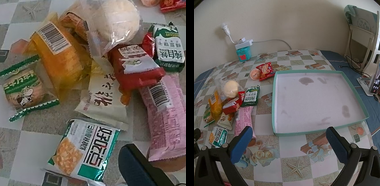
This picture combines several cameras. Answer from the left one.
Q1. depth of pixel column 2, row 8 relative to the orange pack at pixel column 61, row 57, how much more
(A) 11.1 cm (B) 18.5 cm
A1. A

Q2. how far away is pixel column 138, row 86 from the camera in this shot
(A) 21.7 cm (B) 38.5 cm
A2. A

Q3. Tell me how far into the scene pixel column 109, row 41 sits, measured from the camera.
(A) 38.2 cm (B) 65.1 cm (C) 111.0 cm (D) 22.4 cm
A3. D

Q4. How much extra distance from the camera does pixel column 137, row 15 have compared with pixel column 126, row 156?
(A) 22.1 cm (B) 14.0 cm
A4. B

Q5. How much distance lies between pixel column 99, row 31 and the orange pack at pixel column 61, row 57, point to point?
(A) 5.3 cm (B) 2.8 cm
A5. A

